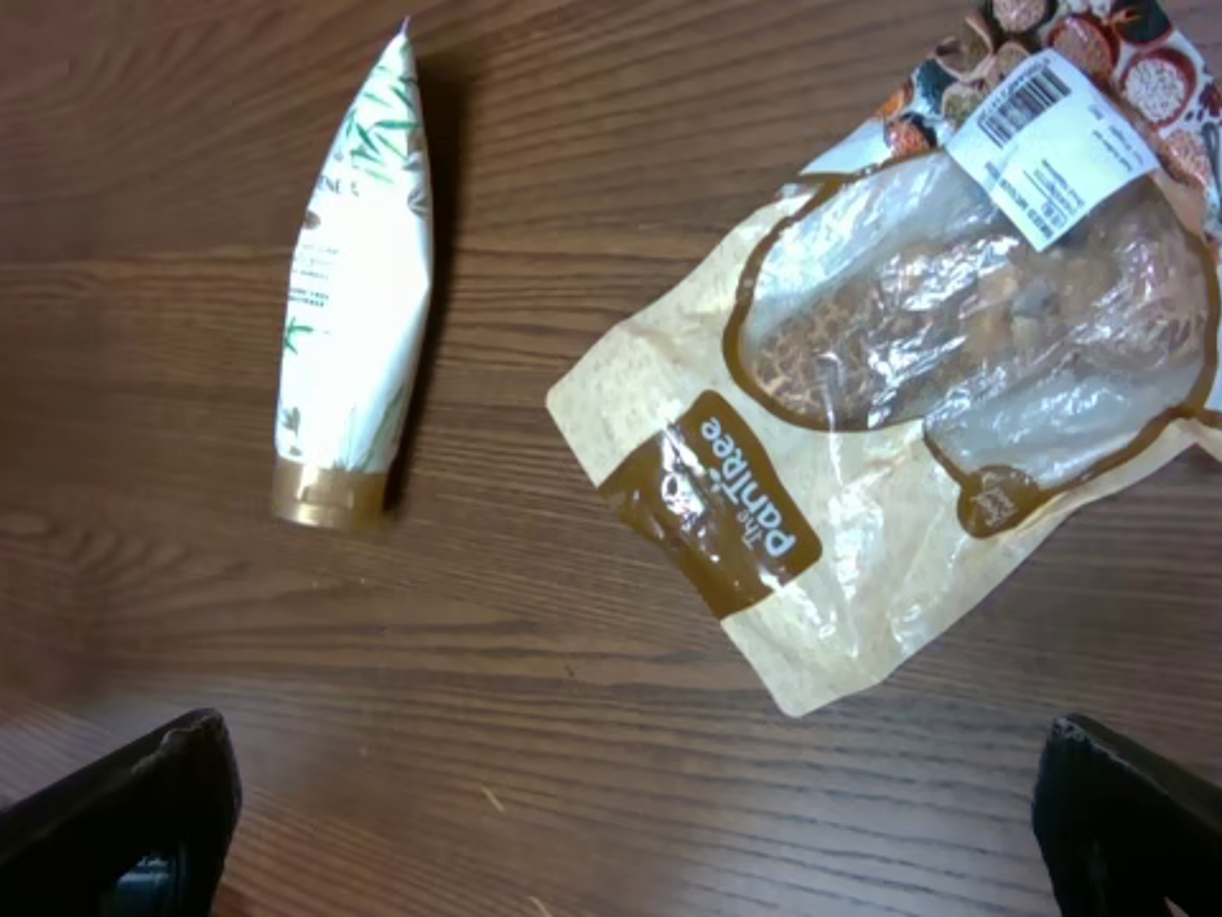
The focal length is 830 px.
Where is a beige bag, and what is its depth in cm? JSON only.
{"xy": [953, 345], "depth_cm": 24.9}
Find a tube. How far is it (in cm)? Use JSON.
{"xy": [360, 278], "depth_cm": 34.4}
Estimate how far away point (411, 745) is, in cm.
38.6
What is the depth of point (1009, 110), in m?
0.243
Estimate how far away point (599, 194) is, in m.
0.333
